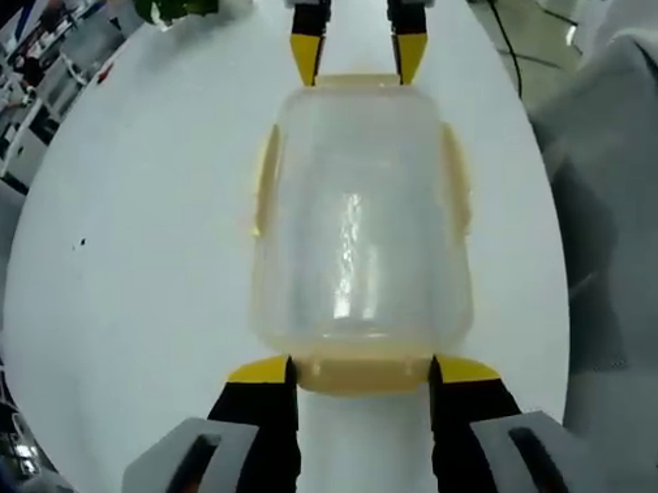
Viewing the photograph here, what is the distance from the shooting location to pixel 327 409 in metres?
0.185

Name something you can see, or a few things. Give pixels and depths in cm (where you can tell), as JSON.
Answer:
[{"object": "white table", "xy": [134, 241], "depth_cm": 26.6}, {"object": "clear plastic container", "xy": [360, 216]}, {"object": "grey mesh chair", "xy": [643, 241]}]

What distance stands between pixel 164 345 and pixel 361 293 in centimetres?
19.7

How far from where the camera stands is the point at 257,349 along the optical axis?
209mm

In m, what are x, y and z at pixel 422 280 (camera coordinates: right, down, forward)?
(0.064, 0.024, 0.183)

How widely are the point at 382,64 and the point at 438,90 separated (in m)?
0.084

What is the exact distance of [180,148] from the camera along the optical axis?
0.298 m

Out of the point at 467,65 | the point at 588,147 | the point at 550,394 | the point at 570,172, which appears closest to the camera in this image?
the point at 550,394

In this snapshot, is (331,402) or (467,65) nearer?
(331,402)

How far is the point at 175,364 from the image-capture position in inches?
8.42

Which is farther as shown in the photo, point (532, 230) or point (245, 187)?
point (245, 187)

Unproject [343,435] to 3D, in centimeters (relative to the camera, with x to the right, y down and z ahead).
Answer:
(0.6, 14.5, 17.6)

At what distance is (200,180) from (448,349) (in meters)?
0.286

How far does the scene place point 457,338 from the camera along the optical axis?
180 millimetres

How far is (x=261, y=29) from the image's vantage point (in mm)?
380

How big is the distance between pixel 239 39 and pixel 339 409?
0.556m

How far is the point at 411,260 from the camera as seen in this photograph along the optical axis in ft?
0.613

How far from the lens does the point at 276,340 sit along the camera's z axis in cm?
19.0
